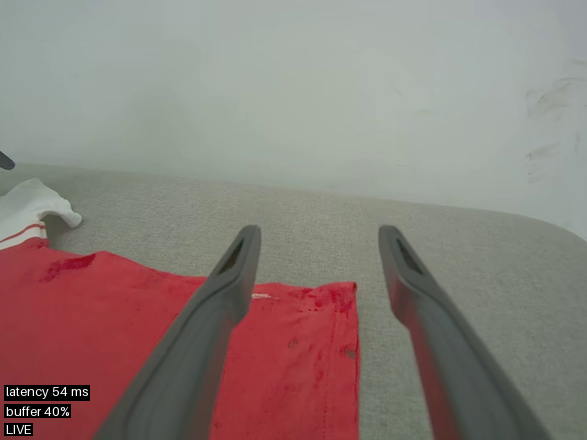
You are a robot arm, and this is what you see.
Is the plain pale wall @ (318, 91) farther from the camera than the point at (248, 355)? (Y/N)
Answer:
Y
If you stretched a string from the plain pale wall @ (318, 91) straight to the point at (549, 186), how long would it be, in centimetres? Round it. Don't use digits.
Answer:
Forty-four centimetres
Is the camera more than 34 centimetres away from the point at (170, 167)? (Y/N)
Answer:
Y
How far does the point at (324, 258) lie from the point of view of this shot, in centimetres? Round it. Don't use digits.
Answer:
Twenty-seven centimetres
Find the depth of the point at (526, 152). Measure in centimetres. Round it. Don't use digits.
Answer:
Forty-seven centimetres
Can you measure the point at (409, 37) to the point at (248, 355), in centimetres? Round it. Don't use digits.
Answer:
Forty-six centimetres
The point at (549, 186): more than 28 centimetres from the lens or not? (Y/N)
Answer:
Y
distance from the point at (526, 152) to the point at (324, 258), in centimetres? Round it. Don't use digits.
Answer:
Forty-four centimetres
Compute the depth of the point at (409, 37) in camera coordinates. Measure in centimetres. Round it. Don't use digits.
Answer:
Forty-two centimetres
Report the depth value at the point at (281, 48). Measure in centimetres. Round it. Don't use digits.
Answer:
Forty-seven centimetres
